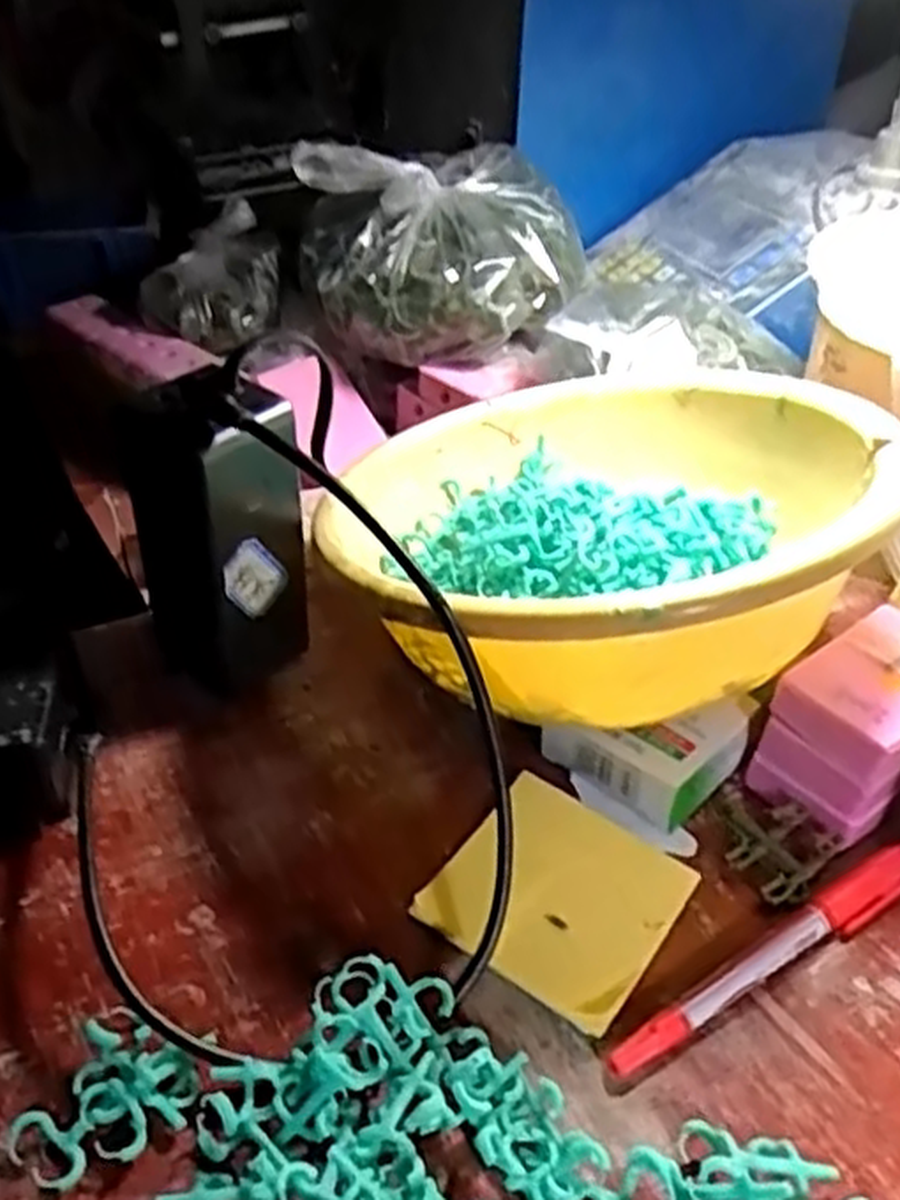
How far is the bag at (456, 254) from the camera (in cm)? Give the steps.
Edge pixels: (300, 258), (586, 258)
Physical size ≈ 16.0 cm
Apparent size = 586 - 300 = 286 px
Focal length ≈ 990 px
Depth = focal length × physical size / apparent size = 990 × 16.0 / 286 = 55.4 cm
